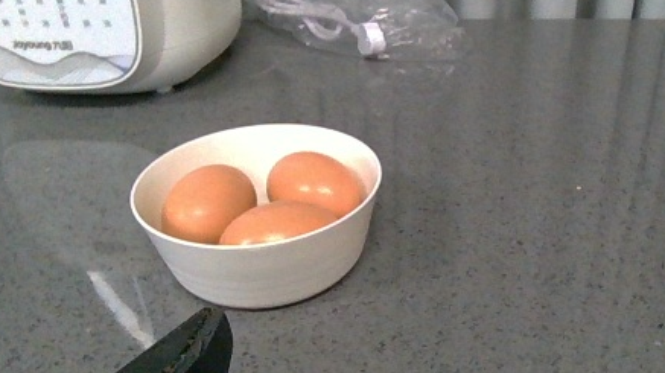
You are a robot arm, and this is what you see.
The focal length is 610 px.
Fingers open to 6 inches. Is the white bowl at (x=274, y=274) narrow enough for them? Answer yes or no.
yes
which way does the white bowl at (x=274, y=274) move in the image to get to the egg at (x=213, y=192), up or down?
up
